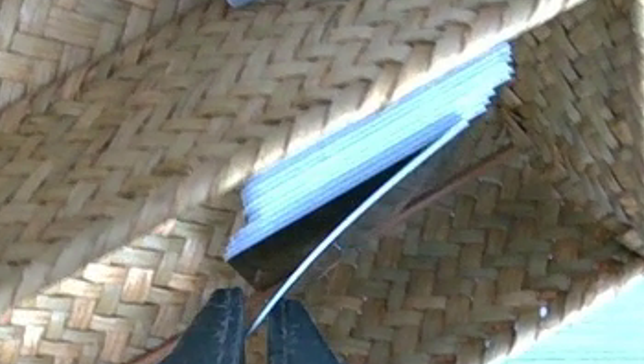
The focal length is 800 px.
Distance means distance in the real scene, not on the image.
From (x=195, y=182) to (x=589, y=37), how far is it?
3.52 inches

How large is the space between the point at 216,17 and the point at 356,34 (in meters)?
0.037

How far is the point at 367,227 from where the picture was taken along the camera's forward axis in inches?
8.85

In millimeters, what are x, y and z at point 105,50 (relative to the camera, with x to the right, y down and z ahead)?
(-47, -29, 171)

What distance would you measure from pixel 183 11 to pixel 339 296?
3.48 inches

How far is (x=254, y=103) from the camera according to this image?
0.142 m

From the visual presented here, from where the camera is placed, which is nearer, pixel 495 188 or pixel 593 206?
pixel 593 206

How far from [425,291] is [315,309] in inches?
1.21

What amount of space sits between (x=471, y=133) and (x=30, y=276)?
0.138m

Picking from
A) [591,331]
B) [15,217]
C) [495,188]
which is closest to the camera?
[15,217]

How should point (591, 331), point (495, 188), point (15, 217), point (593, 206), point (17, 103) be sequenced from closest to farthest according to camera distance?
1. point (15, 217)
2. point (17, 103)
3. point (593, 206)
4. point (495, 188)
5. point (591, 331)

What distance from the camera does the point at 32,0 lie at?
16.0 cm

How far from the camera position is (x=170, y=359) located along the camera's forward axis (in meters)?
0.104

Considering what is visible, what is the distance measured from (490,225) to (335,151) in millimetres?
90

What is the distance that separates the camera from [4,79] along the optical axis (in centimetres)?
16.6

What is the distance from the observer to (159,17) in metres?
0.173

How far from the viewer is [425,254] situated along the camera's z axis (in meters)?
0.218

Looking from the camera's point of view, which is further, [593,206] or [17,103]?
[593,206]

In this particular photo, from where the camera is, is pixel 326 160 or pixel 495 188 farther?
pixel 495 188

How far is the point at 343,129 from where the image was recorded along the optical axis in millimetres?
139

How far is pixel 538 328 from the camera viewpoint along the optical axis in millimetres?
185

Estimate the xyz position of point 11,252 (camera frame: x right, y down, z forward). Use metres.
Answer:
(-0.053, 0.012, 0.132)

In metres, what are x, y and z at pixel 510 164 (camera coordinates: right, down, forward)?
(0.053, -0.005, 0.229)
